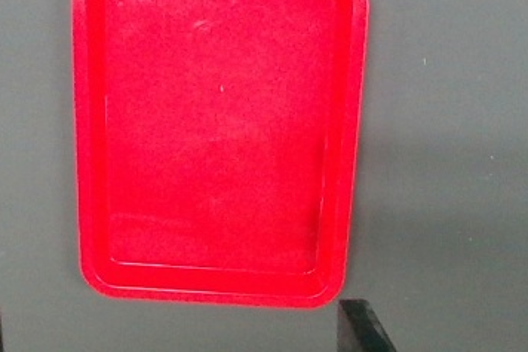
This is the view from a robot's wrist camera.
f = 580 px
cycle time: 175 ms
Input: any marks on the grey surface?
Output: Yes, there are a few small whitish specks on it, on the right side.
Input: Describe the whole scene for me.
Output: A red rectangular tray with rounded corners and a raised rim lies on a plain grey surface, with its top end cut off by the frame. The tray looks empty apart from a few light marks. A dark gripper finger pokes in at the bottom edge.
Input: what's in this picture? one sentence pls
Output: An empty red tray on a grey surface, with part of a black gripper finger visible at the bottom.
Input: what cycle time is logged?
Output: The logged cycle time is 175 ms.
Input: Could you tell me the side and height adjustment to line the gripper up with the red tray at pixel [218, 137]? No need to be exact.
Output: right 20 millimetres, up 11 millimetres
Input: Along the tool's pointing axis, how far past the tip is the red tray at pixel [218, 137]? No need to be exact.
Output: about 403 millimetres
